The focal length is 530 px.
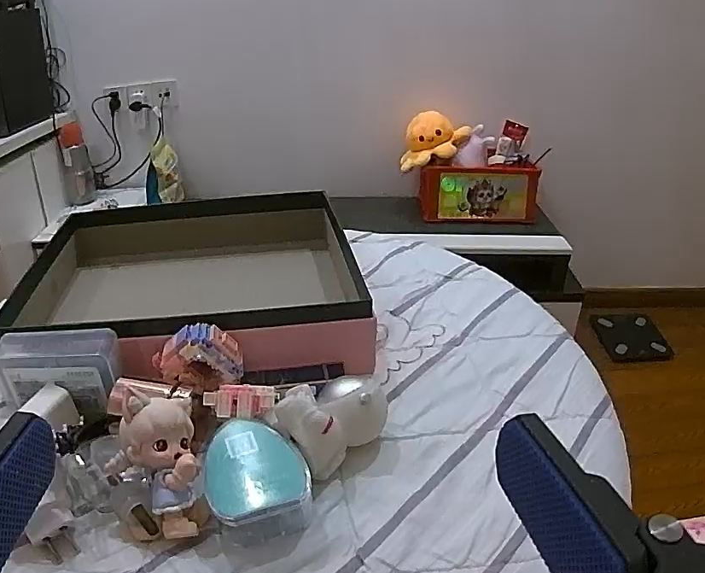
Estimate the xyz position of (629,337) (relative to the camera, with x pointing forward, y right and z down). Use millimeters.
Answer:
(1616, 950, 176)

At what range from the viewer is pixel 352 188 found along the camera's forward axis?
5.333ft

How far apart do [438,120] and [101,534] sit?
1335 mm

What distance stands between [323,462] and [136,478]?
10.4cm

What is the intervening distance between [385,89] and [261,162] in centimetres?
44.4

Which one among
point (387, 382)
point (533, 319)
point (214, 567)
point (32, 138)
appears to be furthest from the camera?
point (32, 138)

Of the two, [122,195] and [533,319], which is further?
[122,195]

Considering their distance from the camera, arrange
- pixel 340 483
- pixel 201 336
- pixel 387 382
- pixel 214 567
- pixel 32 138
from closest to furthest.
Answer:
pixel 214 567 < pixel 340 483 < pixel 201 336 < pixel 387 382 < pixel 32 138

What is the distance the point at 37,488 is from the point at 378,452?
9.57 inches

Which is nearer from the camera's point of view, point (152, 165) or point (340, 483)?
point (340, 483)

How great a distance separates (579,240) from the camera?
1699mm

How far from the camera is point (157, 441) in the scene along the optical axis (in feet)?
0.830

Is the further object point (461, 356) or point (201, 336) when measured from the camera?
point (461, 356)

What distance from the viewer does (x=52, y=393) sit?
291 millimetres

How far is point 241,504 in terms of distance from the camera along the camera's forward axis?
23.9cm

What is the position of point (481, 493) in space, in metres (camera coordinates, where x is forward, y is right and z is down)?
(0.279, 0.077, 0.117)

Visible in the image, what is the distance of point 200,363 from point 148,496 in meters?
0.098

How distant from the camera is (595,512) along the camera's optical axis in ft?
0.250

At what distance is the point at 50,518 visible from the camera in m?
0.225

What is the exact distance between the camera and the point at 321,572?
0.235 meters

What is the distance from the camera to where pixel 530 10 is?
136.2 cm

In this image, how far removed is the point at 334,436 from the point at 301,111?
137.7 cm

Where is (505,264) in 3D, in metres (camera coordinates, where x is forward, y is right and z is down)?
(1.349, 0.405, -0.056)
